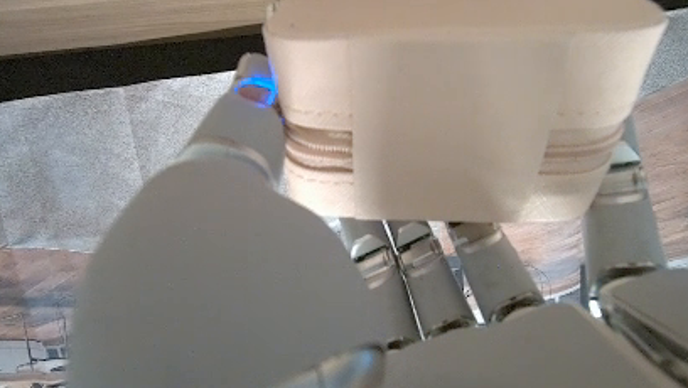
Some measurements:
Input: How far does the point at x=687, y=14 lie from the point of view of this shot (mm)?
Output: 535
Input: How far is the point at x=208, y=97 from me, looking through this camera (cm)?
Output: 56.4
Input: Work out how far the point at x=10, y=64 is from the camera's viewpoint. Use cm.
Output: 60.4
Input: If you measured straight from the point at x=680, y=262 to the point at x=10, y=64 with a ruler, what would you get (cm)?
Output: 107.4
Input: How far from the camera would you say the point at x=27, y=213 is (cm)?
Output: 59.7
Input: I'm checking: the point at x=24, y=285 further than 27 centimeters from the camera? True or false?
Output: True
